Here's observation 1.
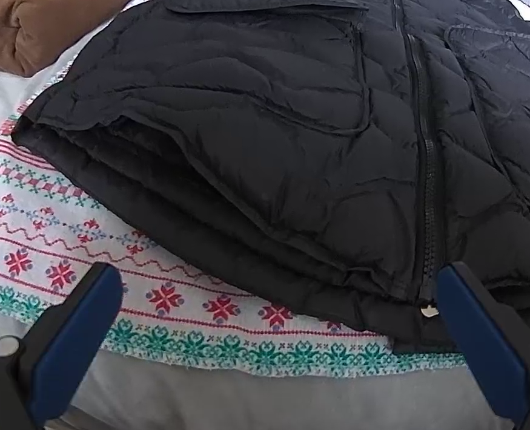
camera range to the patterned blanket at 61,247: 19.2 cm
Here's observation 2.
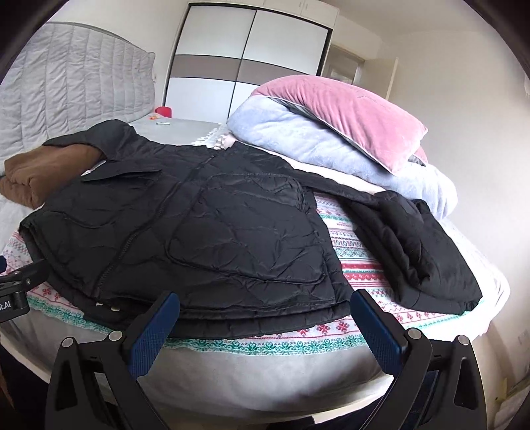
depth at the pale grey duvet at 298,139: 66.7 cm
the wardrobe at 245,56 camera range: 165.9 cm
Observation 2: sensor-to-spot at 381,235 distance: 36.0 cm
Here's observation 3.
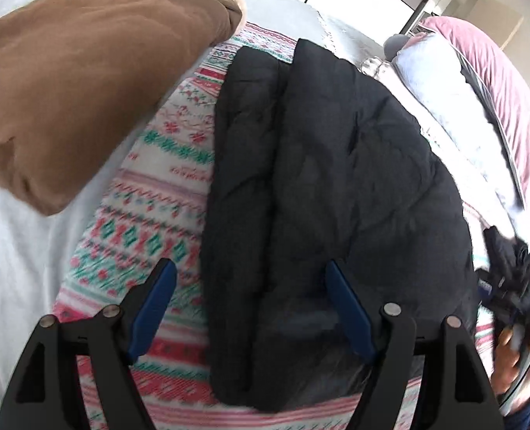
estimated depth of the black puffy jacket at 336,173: 12.9 cm
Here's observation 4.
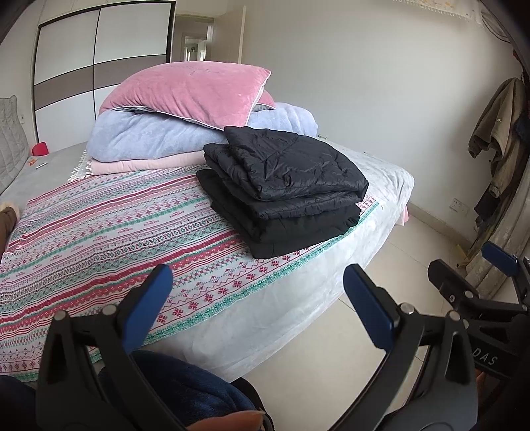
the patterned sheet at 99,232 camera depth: 40.4 cm
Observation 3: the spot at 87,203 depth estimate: 15.9 cm
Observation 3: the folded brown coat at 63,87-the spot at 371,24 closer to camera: The folded brown coat at 63,87
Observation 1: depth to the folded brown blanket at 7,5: 27.2 cm
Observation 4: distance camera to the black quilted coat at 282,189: 40.3 cm
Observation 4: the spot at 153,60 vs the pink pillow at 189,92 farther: The spot at 153,60
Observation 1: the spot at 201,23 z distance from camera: 31.7 cm
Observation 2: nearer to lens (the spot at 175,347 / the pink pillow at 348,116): The spot at 175,347
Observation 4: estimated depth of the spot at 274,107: 78.0 cm
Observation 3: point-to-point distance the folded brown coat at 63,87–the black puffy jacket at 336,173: 20.8 cm
